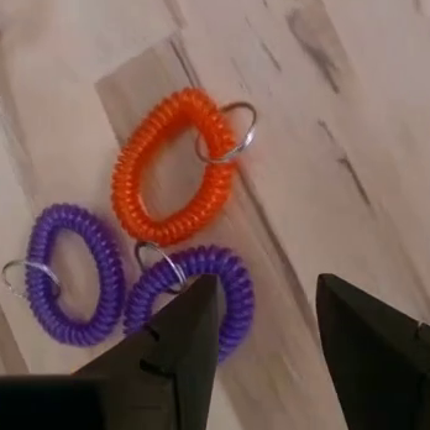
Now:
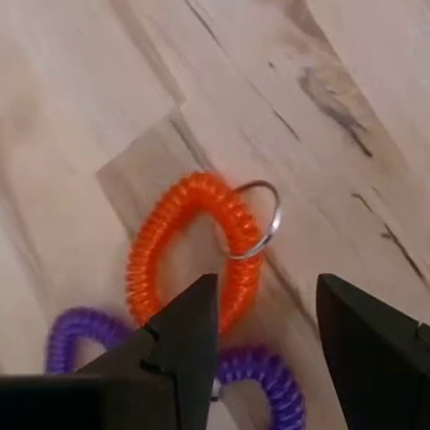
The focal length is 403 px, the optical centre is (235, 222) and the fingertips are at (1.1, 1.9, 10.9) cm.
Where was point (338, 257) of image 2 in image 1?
[298, 178]
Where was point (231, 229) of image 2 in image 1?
[212, 138]
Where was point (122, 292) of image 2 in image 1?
[107, 189]
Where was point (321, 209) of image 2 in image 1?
[290, 132]
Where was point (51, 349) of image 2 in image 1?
[33, 237]
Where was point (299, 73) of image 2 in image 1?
[288, 13]
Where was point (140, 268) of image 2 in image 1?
[126, 169]
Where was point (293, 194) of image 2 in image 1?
[269, 117]
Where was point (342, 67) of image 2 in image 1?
[325, 12]
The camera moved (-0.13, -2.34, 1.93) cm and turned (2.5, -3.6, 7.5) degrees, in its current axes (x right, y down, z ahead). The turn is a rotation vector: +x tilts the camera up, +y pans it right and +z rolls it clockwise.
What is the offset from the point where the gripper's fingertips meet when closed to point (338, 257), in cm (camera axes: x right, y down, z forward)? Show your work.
Match in image 1: (298, 178)
Lens distortion: small
Without the rotation = (298, 178) rotated by (-2.5, 3.6, -7.5) degrees = (319, 186)
Disparity in y = 186 - 257 = -71 px
Pixels from centre = 186 - 222 = -36 px
Depth = (focal length * move down - pixels from centre * move ahead) / disparity = (403 * (-2.34) - (-36) * 1.93) / (-71) = (-943.02 - (-69.48)) / (-71) = -873.54 / (-71) = 12.3 cm
Right of the camera = (x - centre x) * depth / focal length = (338 - 235) * 12.3 / 403 = 3.1 cm
Down from the camera = (y - centre y) * depth / focal length = (257 - 222) * 12.3 / 403 = 1.1 cm
Offset = (right, down, depth) - fingertips = (3.1, 1.1, 12.3) - (1.1, 1.9, 10.9) = (2.0, -0.8, 1.4) cm
Would closing now pinch that exact spot? no
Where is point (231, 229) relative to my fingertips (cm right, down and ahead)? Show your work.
Match in image 1: (212, 138)
Lens distortion: small
Without the rotation = (212, 138) rotated by (-2.5, 3.6, -7.5) degrees = (228, 158)
Disparity in y = 158 - 229 = -71 px
Pixels from centre = 158 - 222 = -64 px
Depth = (focal length * move down - pixels from centre * move ahead) / disparity = (403 * (-2.34) - (-64) * 1.93) / (-71) = (-943.02 - (-123.52)) / (-71) = -819.5 / (-71) = 11.5 cm
Right of the camera = (x - centre x) * depth / focal length = (231 - 235) * 11.5 / 403 = -0.1 cm
Down from the camera = (y - centre y) * depth / focal length = (229 - 222) * 11.5 / 403 = 0.2 cm
Offset = (right, down, depth) - fingertips = (-0.1, 0.2, 11.5) - (1.1, 1.9, 10.9) = (-1.2, -1.7, 0.6) cm
Would closing now pinch that exact spot? maybe
